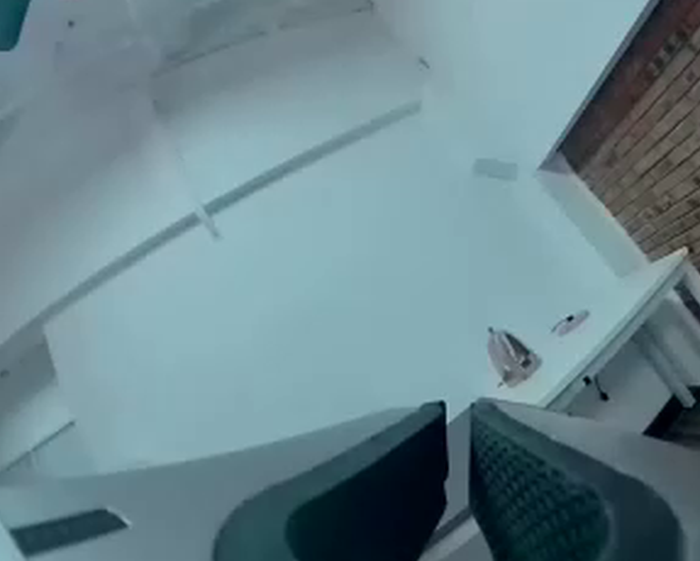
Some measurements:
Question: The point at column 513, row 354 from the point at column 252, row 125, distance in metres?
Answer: 1.52 metres.

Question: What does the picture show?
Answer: A robot gripper's view of a white table with a couple of small objects near its edge, beside a brick-patterned area.

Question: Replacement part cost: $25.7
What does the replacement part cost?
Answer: The replacement part costs $25.7.

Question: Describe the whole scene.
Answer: Two dark gripper fingers, one with a textured surface, reach in from the bottom of the view. Beyond them is a mostly bare white surface with a shiny, pinkish-grey object and a smaller flat item near its right edge. A brown brick pattern is visible at the upper right.

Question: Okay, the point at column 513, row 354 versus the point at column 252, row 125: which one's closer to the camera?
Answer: The point at column 513, row 354.

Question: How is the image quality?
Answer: Hazy and slightly blurry, with a bluish tint.

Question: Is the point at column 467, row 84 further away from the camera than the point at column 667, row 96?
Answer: Yep.

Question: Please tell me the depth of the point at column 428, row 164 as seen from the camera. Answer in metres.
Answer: 1.62 metres.

